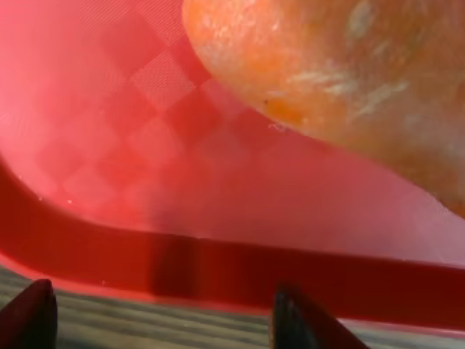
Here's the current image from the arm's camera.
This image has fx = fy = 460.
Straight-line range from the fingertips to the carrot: 6.3 centimetres.
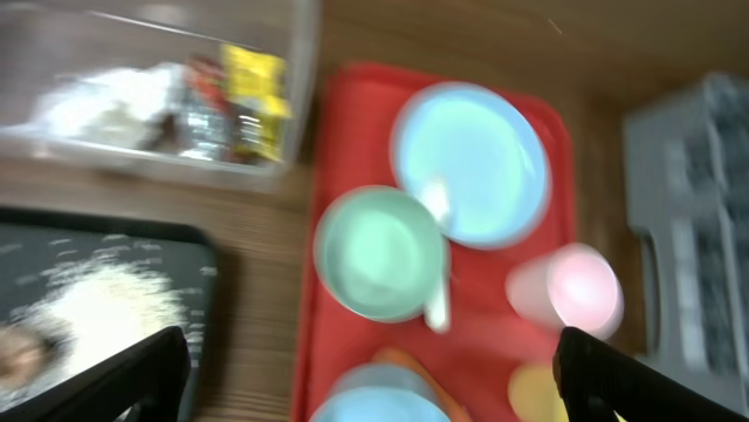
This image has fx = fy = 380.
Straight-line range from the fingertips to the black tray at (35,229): 36.8 centimetres.
